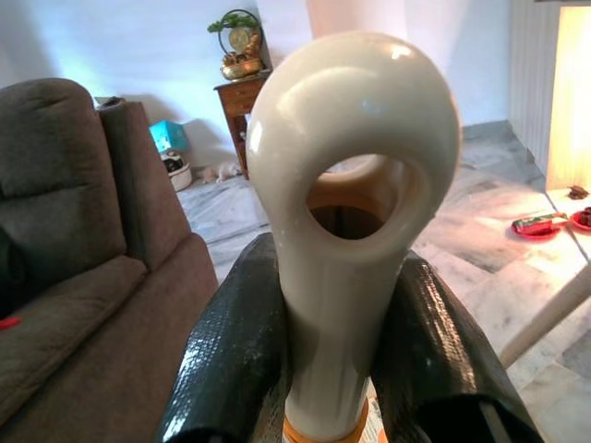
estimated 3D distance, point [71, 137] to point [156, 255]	12.1 inches
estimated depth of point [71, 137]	30.4 inches
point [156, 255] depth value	35.2 inches
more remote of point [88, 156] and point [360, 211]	point [88, 156]
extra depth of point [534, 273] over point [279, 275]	46.7 inches
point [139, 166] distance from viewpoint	34.4 inches
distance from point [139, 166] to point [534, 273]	49.2 inches
